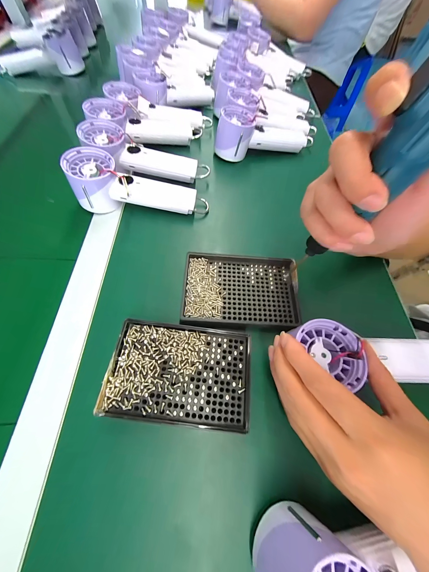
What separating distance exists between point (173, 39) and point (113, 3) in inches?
85.90

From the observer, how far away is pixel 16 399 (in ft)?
2.28

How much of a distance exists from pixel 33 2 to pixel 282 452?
1.43 m

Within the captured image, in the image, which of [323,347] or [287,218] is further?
[287,218]

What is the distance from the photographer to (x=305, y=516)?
0.517 feet

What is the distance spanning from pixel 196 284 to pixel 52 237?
3.166ft

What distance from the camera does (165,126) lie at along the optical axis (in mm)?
355

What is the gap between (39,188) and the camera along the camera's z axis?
0.77m

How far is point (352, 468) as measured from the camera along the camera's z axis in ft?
0.42

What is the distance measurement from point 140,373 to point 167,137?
39.9 centimetres

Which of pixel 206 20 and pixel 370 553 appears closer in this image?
pixel 370 553

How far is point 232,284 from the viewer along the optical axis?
250 mm

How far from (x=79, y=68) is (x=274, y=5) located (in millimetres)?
677

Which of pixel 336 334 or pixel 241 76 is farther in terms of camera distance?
pixel 241 76

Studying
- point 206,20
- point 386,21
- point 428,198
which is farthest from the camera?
point 386,21

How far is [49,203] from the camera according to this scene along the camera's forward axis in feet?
2.67

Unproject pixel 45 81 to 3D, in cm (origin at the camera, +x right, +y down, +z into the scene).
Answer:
(-43.2, -52.2, 48.1)

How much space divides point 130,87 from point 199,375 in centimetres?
49.8

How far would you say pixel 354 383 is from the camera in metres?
0.17

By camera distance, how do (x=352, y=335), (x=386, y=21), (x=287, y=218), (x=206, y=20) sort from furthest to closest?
(x=386, y=21), (x=206, y=20), (x=287, y=218), (x=352, y=335)

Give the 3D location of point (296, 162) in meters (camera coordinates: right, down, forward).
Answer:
(0.164, -0.251, 0.397)

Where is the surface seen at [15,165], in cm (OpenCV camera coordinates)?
(-72.1, -43.7, 68.4)

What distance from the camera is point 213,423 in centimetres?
18.7
